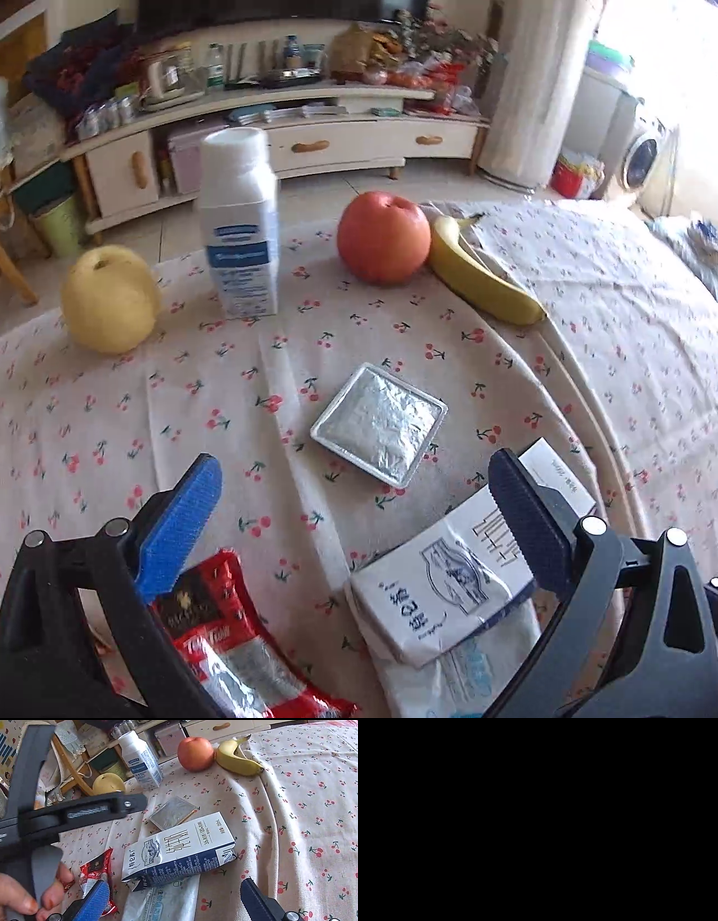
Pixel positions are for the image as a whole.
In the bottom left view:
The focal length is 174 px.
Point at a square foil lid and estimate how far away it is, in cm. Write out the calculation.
Position in the image: (172, 815)
Opposite edges: (157, 827), (187, 800)
Span in pixels = sqrt((187 - 157)^2 + (827 - 800)^2) = 40 px
Actual span ≈ 6.8 cm
Depth = focal length * actual span / span in pixels = 174 * 6.8 / 40 = 29.6 cm
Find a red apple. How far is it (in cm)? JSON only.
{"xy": [195, 753], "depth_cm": 31.2}
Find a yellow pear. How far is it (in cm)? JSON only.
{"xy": [109, 783], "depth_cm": 37.0}
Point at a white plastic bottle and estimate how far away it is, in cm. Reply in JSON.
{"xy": [141, 760], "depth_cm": 32.1}
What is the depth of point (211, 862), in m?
0.168
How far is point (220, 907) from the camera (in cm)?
16.3
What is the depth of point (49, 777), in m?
1.145
